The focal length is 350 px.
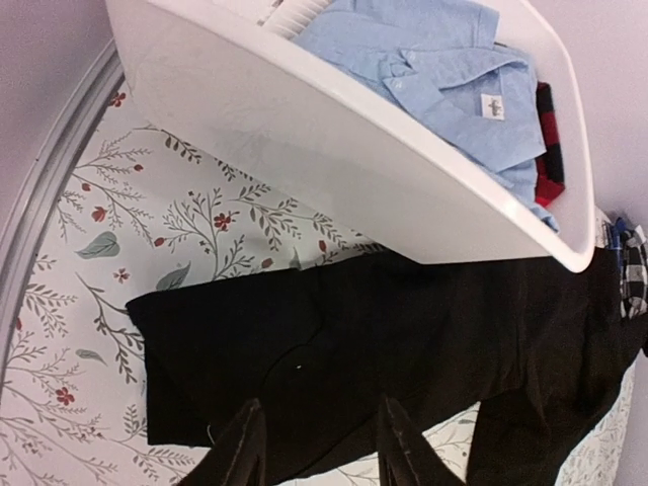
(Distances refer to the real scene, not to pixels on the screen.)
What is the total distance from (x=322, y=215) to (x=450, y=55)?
0.652ft

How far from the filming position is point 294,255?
0.911 feet

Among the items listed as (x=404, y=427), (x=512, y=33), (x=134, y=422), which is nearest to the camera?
(x=404, y=427)

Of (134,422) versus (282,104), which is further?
(134,422)

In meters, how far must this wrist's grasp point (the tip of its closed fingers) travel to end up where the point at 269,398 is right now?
0.165

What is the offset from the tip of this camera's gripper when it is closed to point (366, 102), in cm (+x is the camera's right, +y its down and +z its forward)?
(1.7, -10.3, 2.9)

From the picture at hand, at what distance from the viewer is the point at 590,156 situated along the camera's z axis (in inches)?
18.64

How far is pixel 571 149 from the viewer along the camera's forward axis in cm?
22.0

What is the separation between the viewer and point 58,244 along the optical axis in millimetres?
203

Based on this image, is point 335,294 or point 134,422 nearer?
point 134,422

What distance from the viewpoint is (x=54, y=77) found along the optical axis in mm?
207

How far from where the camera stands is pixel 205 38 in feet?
0.386

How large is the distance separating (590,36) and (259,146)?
0.429 metres

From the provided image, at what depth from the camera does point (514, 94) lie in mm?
257

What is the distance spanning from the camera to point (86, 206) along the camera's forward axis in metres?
0.217

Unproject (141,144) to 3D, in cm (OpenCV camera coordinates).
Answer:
(-14.3, -7.5, 24.3)

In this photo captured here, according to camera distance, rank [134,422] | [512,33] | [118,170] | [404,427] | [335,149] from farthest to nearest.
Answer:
1. [512,33]
2. [118,170]
3. [134,422]
4. [335,149]
5. [404,427]

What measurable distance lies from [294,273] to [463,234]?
131mm

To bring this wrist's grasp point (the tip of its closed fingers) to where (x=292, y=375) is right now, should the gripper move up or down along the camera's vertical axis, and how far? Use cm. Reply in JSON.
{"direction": "down", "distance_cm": 5.4}

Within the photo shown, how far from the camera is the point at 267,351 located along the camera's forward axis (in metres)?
0.247

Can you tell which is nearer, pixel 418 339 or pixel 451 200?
pixel 451 200

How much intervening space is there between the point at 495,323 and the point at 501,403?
93mm

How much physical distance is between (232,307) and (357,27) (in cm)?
26.9

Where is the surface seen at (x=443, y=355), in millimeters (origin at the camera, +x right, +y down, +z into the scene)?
(116, 110, 298)

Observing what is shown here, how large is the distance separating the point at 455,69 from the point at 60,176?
1.152 feet

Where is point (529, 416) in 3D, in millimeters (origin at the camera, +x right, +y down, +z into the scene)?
(233, 199, 302)

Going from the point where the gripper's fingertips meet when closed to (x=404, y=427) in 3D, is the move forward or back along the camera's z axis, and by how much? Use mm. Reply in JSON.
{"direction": "back", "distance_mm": 20}
